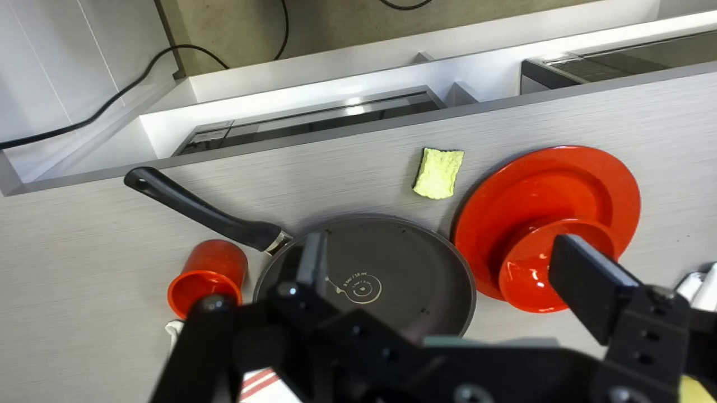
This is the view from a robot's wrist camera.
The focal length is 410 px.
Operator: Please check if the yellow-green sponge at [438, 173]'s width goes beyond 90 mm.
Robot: No.
